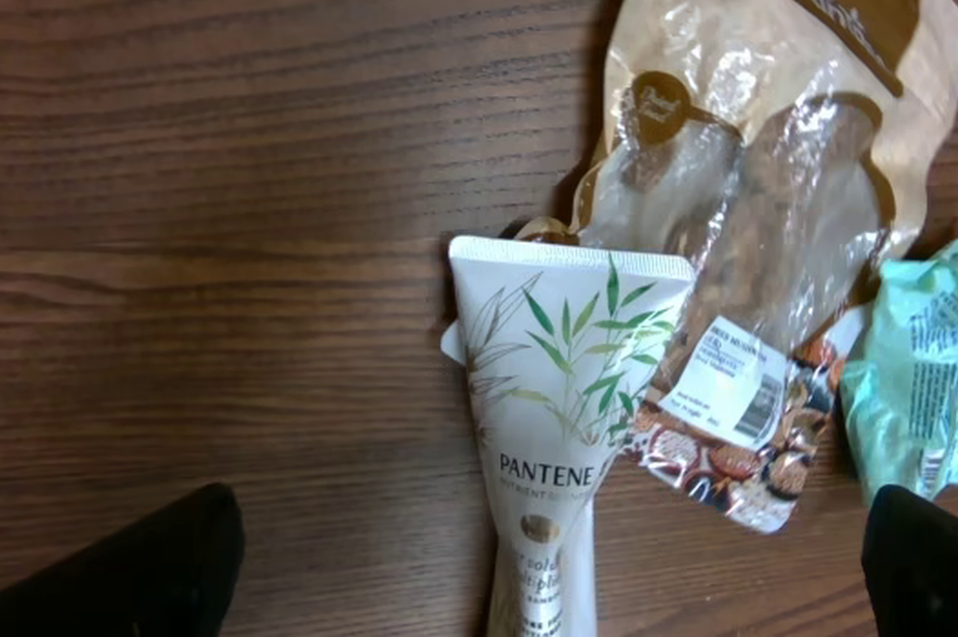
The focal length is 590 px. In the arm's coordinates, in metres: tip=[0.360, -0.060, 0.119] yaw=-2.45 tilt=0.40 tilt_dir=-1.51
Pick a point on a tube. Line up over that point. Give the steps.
Tube: pixel (567, 308)
Going straight down, the gripper lands at: (464, 364)
Gap right in the image ~ 0.032 m
Gap up in the image ~ 0.020 m
Image right, in the arm's axes = (cos(yaw), sin(yaw)) = (cos(-2.45), sin(-2.45)) = (-0.770, -0.638)
Image up, in the arm's axes = (-sin(yaw), cos(yaw)) = (0.638, -0.770)
Move = gap right * image right + gap up * image up = 0.032 * (-0.770, -0.638) + 0.020 * (0.638, -0.770) = (-0.012, -0.036) m
New position = tip + move = (0.360, -0.060) + (-0.012, -0.036) = (0.348, -0.096) m
Length of the move = sqrt((-0.012)**2 + (-0.036)**2) = 0.038 m
Lined up before the move (within 0.02 m)? 0.038 >= 0.02, so no
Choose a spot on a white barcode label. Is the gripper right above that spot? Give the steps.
White barcode label: pixel (725, 397)
Going straight down, the gripper lands at: (464, 364)
Gap right in the image ~ 0.097 m
Gap up in the image ~ -0.016 m
Image right, in the arm's axes = (cos(yaw), sin(yaw)) = (cos(-2.45), sin(-2.45)) = (-0.770, -0.638)
Image up, in the arm's axes = (-sin(yaw), cos(yaw)) = (0.638, -0.770)
Move = gap right * image right + gap up * image up = 0.097 * (-0.770, -0.638) + (-0.016) * (0.638, -0.770) = (-0.085, -0.050) m
New position = tip + move = (0.360, -0.060) + (-0.085, -0.050) = (0.275, -0.110) m
Length of the move = sqrt((-0.085)**2 + (-0.050)**2) = 0.099 m
Lined up (within 0.02 m)? 0.099 >= 0.02, so no
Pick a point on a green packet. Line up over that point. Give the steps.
Green packet: pixel (918, 383)
Going straight down, the gripper lands at: (464, 364)
Gap right in the image ~ 0.184 m
Gap up in the image ~ -0.015 m
Image right, in the arm's axes = (cos(yaw), sin(yaw)) = (cos(-2.45), sin(-2.45)) = (-0.770, -0.638)
Image up, in the arm's axes = (-sin(yaw), cos(yaw)) = (0.638, -0.770)
Move = gap right * image right + gap up * image up = 0.184 * (-0.770, -0.638) + (-0.015) * (0.638, -0.770) = (-0.151, -0.106) m
New position = tip + move = (0.360, -0.060) + (-0.151, -0.106) = (0.209, -0.166) m
Length of the move = sqrt((-0.151)**2 + (-0.106)**2) = 0.184 m
Lined up before the move (within 0.02 m)? 0.184 >= 0.02, so no
